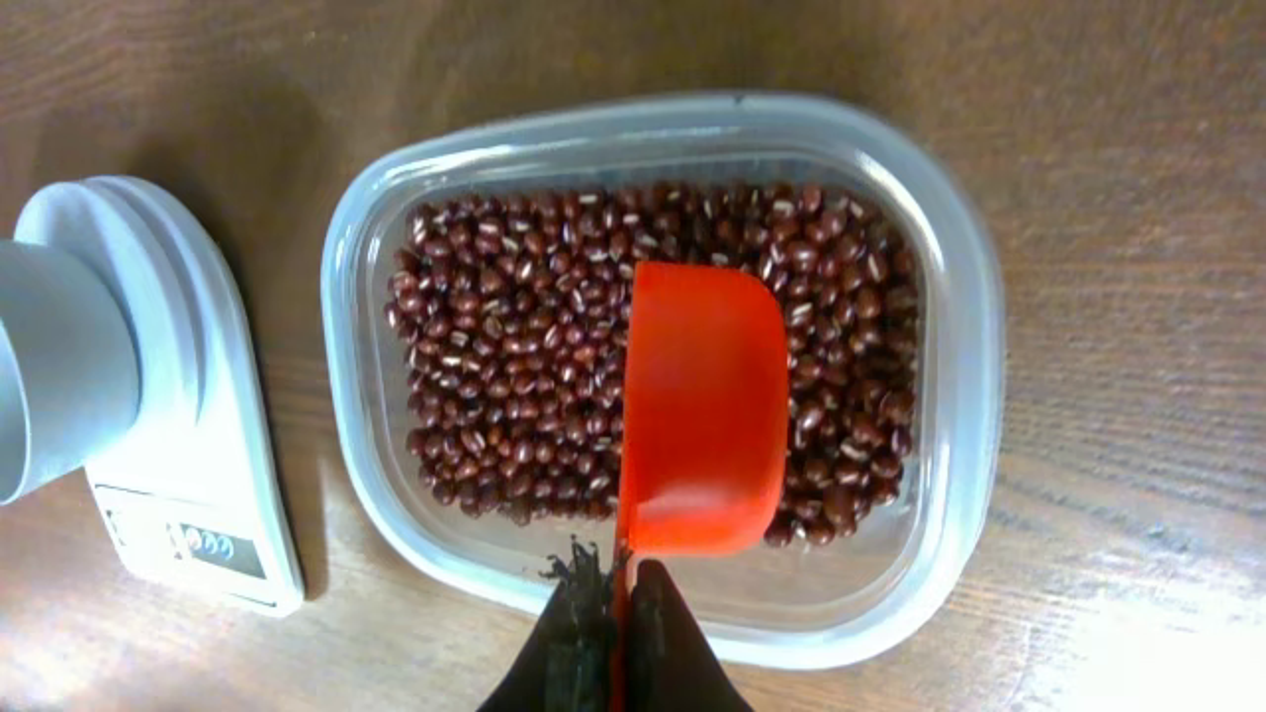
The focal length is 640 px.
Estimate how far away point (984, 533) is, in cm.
18.1
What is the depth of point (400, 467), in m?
0.186
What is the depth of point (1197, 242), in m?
0.148
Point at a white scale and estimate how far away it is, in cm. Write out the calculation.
Pixel: (182, 483)
Endpoints: (102, 179), (226, 600)
Apparent size = √((226 - 102)² + (600 - 179)²) = 439 px
Real size ≈ 22.0 cm
Depth = focal length · real size / apparent size = 640 · 22.0 / 439 = 32.1 cm
